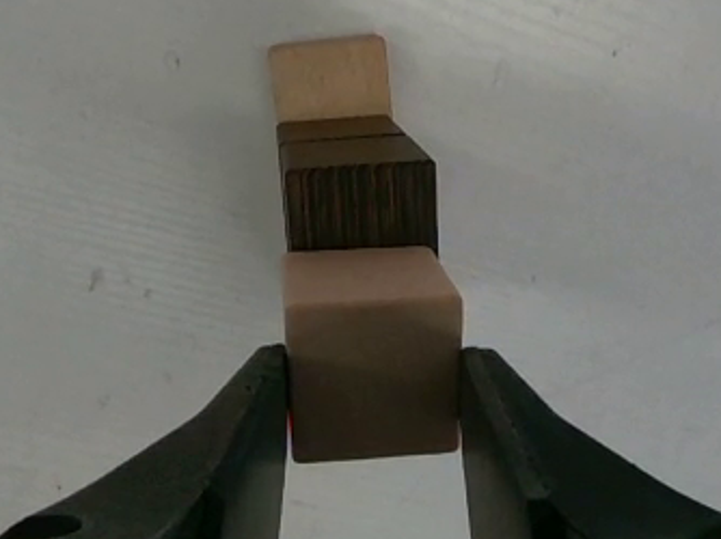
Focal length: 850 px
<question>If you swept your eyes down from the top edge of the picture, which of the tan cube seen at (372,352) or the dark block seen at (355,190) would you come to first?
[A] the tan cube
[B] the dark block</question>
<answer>[B]</answer>
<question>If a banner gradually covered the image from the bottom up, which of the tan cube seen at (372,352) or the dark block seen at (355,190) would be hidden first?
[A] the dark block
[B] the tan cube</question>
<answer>[B]</answer>
